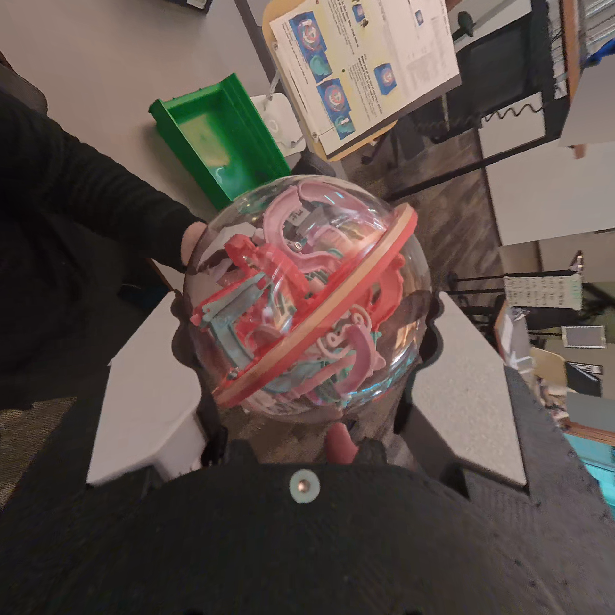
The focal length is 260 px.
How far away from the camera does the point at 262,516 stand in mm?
45

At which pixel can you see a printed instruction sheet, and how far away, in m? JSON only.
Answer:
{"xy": [362, 73], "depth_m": 0.611}

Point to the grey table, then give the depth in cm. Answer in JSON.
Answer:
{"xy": [100, 66], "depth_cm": 52.0}

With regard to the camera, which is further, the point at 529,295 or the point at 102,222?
the point at 529,295

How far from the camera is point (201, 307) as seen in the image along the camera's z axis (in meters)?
0.119

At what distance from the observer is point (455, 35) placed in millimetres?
1653

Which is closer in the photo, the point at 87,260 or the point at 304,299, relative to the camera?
the point at 304,299

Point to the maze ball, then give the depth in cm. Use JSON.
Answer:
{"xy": [306, 299], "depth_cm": 10.8}

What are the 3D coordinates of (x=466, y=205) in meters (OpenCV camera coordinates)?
(2.214, -1.423, 3.599)

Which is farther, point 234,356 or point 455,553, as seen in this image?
point 234,356

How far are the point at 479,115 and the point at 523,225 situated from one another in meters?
3.137

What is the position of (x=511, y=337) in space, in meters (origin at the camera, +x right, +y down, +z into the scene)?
(1.806, 0.268, 2.286)

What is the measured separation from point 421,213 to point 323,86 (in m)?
2.516

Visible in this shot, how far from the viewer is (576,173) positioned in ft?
11.086

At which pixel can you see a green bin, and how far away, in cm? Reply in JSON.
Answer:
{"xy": [216, 133], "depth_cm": 66.9}

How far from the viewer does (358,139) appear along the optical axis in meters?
0.670

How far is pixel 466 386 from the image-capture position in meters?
0.075

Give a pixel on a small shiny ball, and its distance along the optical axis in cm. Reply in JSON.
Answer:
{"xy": [297, 246], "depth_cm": 11.5}

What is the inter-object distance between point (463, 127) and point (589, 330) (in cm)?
260.6

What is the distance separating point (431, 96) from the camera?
661mm

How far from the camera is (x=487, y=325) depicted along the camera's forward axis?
290.1 centimetres

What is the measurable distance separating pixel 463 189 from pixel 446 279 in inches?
54.72
